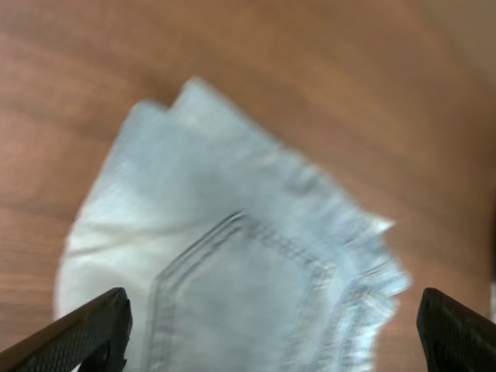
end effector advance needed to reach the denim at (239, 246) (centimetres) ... 12
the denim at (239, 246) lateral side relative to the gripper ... left
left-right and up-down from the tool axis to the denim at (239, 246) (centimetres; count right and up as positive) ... [-3, -6]
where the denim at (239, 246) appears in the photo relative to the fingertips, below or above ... above
